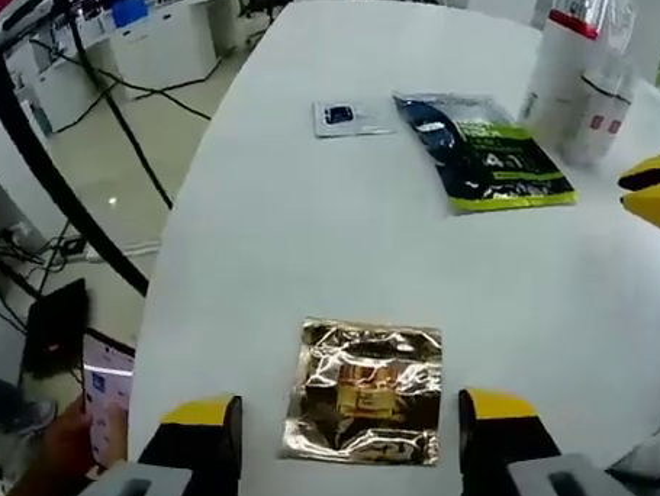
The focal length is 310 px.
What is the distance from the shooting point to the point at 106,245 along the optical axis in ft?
1.42

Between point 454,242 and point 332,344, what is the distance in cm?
8.4

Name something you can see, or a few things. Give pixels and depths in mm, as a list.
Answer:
- printed pouch (485, 151): 202 mm
- gold sachet (364, 392): 112 mm
- table (302, 238): 160 mm
- small sachet (344, 118): 230 mm

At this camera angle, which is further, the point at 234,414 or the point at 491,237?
the point at 491,237

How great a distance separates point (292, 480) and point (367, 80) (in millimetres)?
323

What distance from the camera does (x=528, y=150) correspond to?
0.21 m

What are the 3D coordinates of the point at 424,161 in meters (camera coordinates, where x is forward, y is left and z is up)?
(0.195, -0.063, 0.059)

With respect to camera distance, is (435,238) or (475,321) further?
(435,238)

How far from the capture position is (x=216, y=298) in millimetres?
142

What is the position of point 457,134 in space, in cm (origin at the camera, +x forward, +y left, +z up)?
(21.5, -9.9, 9.1)

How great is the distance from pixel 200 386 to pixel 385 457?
8.3 cm

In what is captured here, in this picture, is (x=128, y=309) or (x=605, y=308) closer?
(x=605, y=308)

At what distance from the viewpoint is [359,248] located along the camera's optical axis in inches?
6.09

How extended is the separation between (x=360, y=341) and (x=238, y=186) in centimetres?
12.3

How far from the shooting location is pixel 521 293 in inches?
5.25

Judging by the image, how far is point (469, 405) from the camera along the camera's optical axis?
84 millimetres

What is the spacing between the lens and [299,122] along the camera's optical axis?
0.753 feet

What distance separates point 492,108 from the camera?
0.25 m
